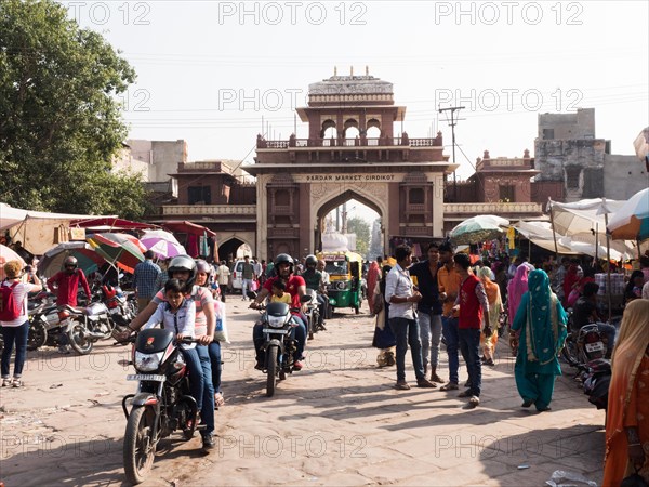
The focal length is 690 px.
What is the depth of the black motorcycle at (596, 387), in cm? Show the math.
Edge pixels: (599, 358), (599, 409)
Physical span ≈ 38.6 cm
Span in pixels = 409 − 358 = 51 px
Depth = focal length × physical span / span in pixels = 690 × 38.6 / 51 = 522.2 cm
